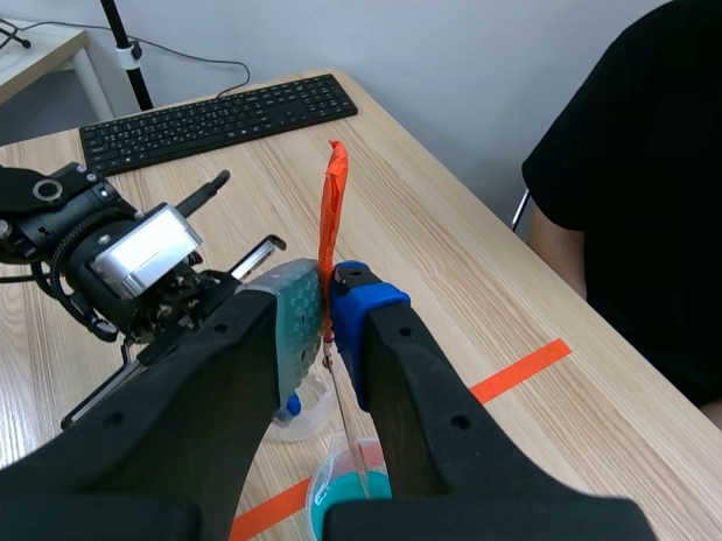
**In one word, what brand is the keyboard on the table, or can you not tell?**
Unknown

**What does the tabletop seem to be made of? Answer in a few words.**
Wood or wood-look laminate

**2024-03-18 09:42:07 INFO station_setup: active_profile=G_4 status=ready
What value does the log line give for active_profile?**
The log line gives active_profile as G_4.

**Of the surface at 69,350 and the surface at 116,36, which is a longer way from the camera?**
the surface at 116,36

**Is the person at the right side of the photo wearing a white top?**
No, the person's top is black.

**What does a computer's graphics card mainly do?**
It mainly produces the images that are shown on the screen.

